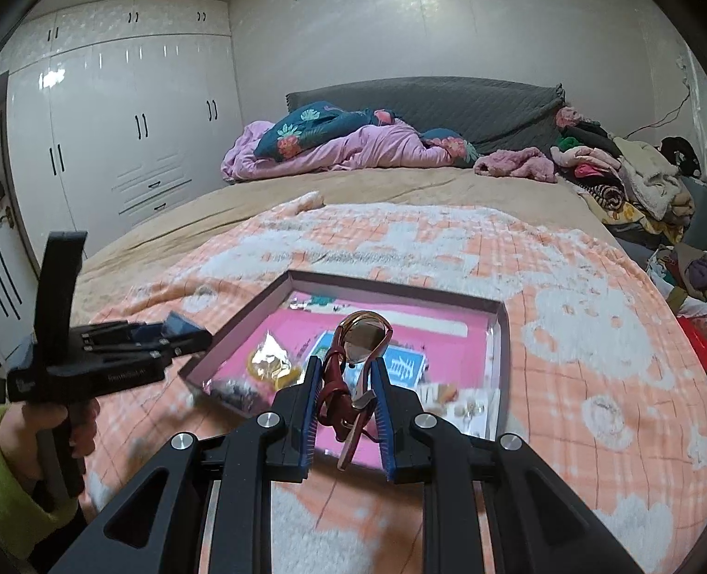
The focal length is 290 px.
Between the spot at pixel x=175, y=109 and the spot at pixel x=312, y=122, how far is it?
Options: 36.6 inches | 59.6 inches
59.6 inches
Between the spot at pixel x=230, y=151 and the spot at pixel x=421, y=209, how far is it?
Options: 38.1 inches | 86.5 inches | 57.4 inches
57.4 inches
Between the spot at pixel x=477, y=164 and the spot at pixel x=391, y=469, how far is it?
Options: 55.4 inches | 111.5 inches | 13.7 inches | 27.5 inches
55.4 inches
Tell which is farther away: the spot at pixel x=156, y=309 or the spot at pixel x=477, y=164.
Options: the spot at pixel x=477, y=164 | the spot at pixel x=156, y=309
the spot at pixel x=477, y=164
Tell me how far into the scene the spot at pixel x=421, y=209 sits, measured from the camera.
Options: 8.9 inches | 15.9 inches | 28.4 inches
28.4 inches
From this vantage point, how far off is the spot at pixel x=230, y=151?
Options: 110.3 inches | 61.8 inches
61.8 inches
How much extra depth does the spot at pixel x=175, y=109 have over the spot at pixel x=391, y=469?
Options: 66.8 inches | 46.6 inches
66.8 inches
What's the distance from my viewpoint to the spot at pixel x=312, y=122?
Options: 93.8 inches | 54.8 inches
54.8 inches
